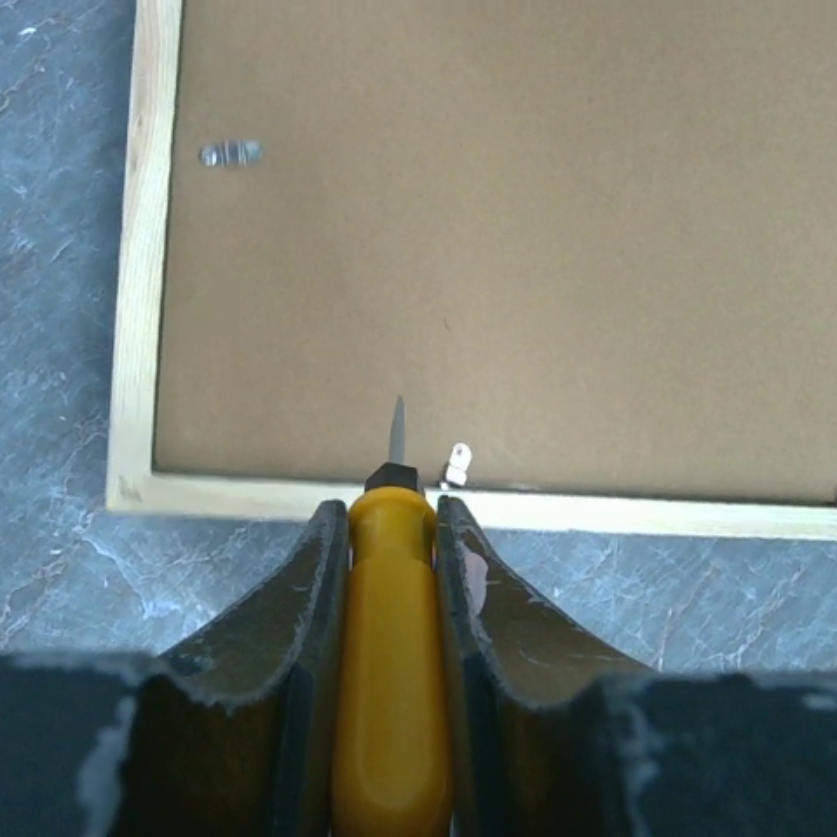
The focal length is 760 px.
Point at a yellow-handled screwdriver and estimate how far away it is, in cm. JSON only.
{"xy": [389, 759], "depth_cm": 7.7}
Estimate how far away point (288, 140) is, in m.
0.285
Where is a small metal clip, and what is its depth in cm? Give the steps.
Pixel: (236, 152)
Edges: (199, 155), (260, 150)
Size in the image = √((260 - 199)² + (155 - 150)²) = 61 px
True size ≈ 2.3 cm
Distance from the camera = focal length · true size / size in the image = 760 · 2.3 / 61 = 28.7 cm
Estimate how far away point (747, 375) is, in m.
0.331
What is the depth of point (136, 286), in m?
0.277
